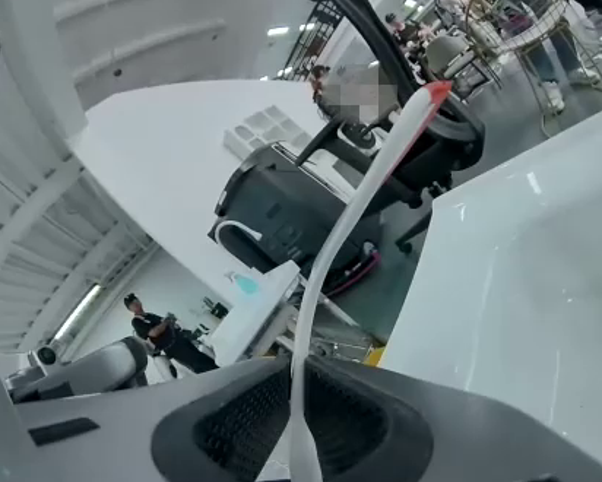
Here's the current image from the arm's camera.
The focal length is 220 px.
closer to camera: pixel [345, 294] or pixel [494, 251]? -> Pixel [494, 251].
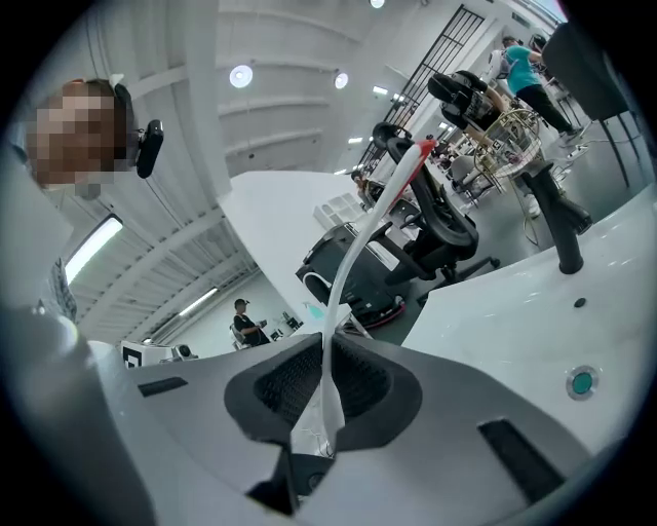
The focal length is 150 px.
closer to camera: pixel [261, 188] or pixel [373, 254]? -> Pixel [373, 254].
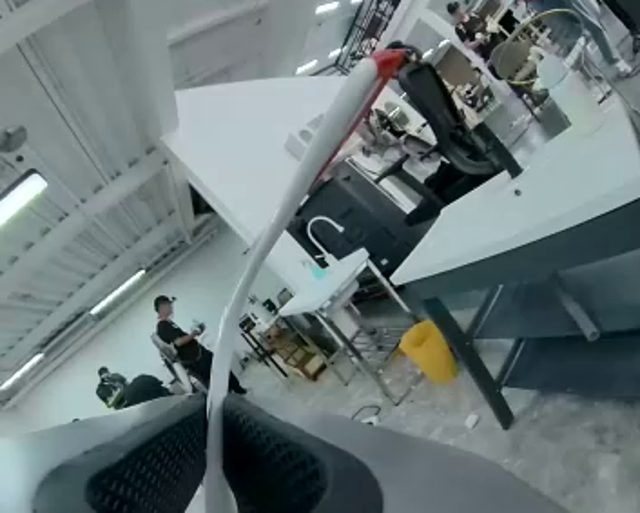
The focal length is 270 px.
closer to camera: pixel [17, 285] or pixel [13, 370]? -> Pixel [17, 285].
